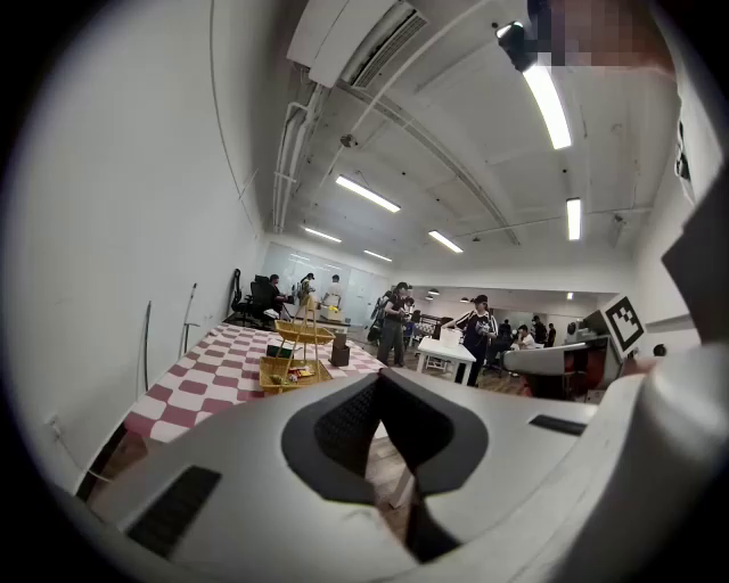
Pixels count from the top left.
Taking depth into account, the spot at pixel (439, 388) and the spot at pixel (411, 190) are 3.90 m apart.
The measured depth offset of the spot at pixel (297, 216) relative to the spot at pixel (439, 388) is 4.97 m.
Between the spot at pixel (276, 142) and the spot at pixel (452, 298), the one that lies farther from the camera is the spot at pixel (452, 298).
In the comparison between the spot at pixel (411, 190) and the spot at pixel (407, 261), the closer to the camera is the spot at pixel (411, 190).
